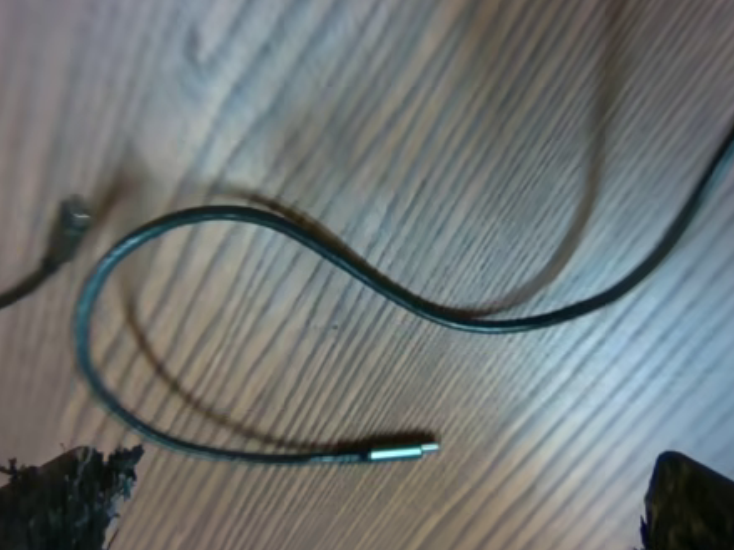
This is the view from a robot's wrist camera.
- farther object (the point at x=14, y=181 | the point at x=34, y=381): point at x=34, y=381
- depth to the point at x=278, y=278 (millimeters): 198
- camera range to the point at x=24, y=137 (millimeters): 182
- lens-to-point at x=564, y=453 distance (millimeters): 225
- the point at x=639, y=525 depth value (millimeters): 240
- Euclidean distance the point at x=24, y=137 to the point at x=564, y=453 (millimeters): 234
